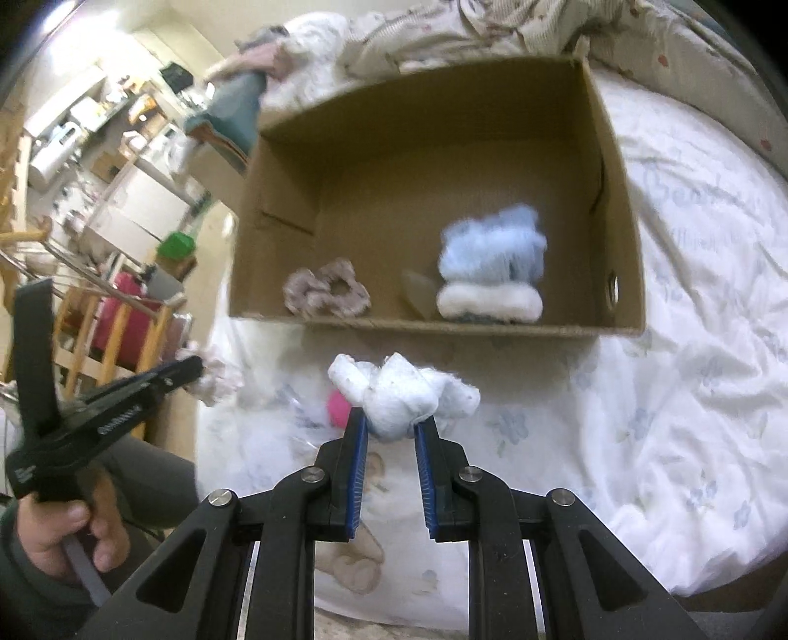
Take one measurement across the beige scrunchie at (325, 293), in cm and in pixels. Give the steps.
Physical size ≈ 7.7 cm
Edges: (284, 305), (361, 283)
Size in pixels = √((361 - 284)² + (305 - 283)²) = 80 px
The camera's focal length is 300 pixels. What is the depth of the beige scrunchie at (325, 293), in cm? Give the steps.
Distance = focal length × physical size / size in pixels = 300 × 7.7 / 80 = 28.9 cm
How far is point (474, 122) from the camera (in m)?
0.203
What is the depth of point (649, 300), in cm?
17.5
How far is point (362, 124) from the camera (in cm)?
21.8
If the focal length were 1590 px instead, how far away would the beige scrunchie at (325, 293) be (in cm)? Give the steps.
Distance = focal length × physical size / size in pixels = 1590 × 7.7 / 80 = 153.0 cm
